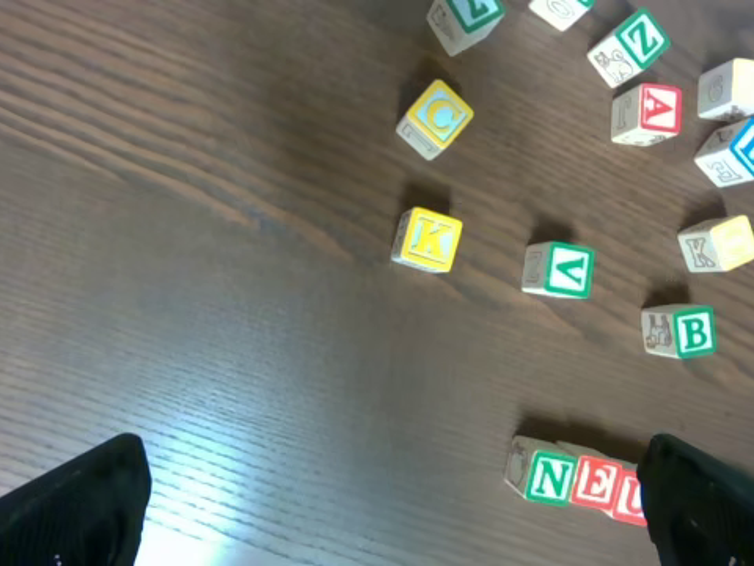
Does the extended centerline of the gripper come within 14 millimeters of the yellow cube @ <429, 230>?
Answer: no
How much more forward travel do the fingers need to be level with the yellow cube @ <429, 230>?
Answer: 202 millimeters
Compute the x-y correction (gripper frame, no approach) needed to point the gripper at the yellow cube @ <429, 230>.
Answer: right 22 millimeters / down 28 millimeters
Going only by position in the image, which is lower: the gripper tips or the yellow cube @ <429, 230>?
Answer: the gripper tips
